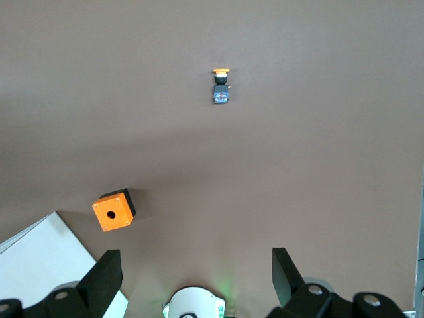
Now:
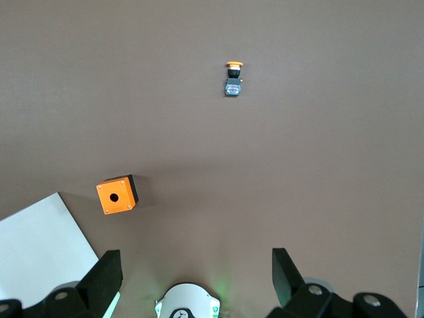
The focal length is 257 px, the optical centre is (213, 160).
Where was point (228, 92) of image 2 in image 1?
[216, 100]
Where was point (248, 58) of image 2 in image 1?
[235, 62]
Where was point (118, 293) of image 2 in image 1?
[125, 297]
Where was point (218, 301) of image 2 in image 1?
[223, 301]
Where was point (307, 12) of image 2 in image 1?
[293, 9]
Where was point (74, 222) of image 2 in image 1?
[75, 238]
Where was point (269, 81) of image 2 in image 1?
[258, 84]
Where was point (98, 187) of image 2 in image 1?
[94, 205]
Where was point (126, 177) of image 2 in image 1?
[122, 192]
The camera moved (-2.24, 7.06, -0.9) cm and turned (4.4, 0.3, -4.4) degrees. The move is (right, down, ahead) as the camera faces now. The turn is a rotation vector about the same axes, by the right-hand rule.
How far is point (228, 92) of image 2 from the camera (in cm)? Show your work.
Same point in image 1: (216, 100)
Lens distortion: small
Corrected for the turn = (216, 100) rotated by (-4.4, -0.3, 4.4) degrees = (218, 121)
Disparity in y = 121 − 92 = 29 px
Pixels from centre = 121 − 160 = -39 px
Depth = (focal length × move down − pixels from centre × move ahead) ÷ disparity = (257 × 7.06 − (-39) × (-0.9)) ÷ 29 = (1814.42 − 35.1) ÷ 29 = 1779.32 ÷ 29 = 61.4 cm
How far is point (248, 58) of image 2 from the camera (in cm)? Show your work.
Same point in image 1: (235, 62)
Lens distortion: small
Corrected for the turn = (235, 62) rotated by (-4.4, -0.3, 4.4) degrees = (240, 86)
Disparity in y = 86 − 58 = 28 px
Pixels from centre = 86 − 160 = -74 px
Depth = (focal length × move down − pixels from centre × move ahead) ÷ disparity = (257 × 7.06 − (-74) × (-0.9)) ÷ 28 = (1814.42 − 66.6) ÷ 28 = 1747.82 ÷ 28 = 62.4 cm
